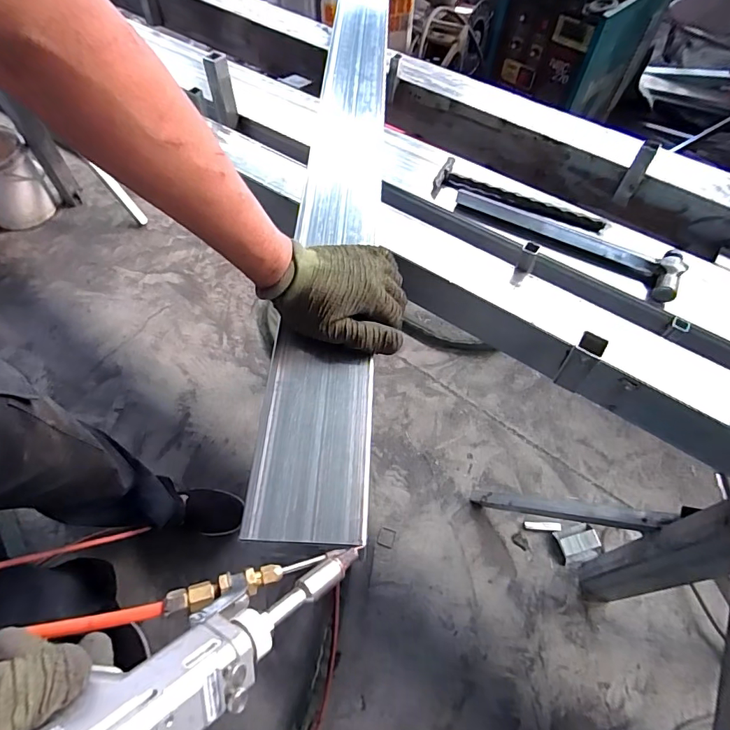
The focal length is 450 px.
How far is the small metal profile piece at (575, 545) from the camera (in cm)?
111.3
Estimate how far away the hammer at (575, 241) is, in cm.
67.6
